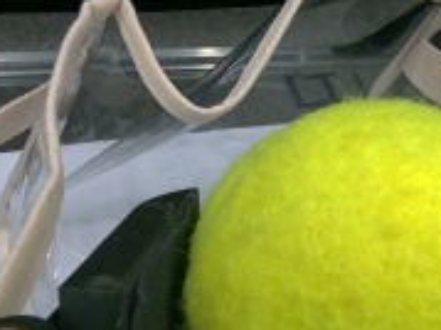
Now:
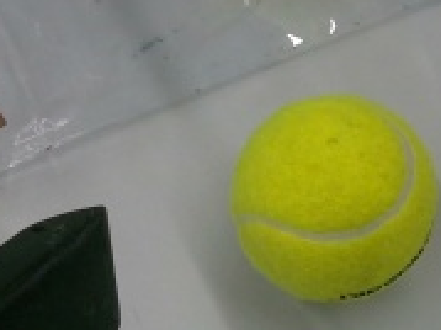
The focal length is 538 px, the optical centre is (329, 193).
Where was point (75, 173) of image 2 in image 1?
out of view
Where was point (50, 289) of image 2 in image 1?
on the gripper
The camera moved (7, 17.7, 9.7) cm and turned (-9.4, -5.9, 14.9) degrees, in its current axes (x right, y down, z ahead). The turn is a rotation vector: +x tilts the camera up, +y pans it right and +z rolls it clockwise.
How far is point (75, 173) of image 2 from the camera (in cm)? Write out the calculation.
In image 1: out of view, so can't triangulate
Estimated depth ~ 21.1 cm
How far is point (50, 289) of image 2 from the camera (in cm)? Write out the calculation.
In image 1: it moves with the camera, so can't triangulate
Estimated depth ~ 6.7 cm
